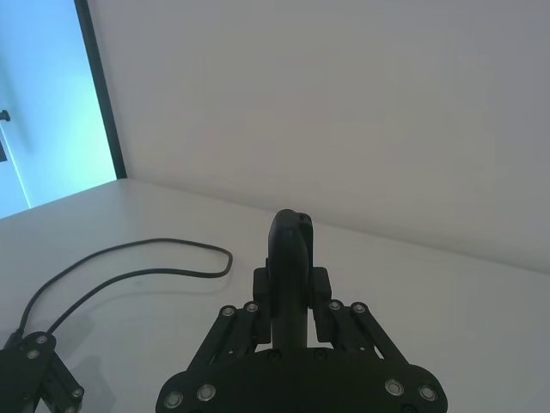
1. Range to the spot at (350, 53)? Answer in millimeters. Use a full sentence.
The z-distance from the camera to the spot at (350, 53) is 417 millimeters.
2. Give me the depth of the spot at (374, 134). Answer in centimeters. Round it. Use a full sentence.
From the viewpoint of this photo, the spot at (374, 134) is 44 centimeters away.
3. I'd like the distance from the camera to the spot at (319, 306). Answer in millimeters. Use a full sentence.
The camera is separated from the spot at (319, 306) by 153 millimeters.
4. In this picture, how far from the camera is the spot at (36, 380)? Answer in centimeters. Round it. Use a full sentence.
The spot at (36, 380) sits 19 centimeters from the camera.
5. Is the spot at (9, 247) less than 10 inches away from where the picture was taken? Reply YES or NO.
NO.
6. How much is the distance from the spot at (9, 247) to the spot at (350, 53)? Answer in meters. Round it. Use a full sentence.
The spot at (9, 247) and the spot at (350, 53) sit about 0.54 meters from each other.
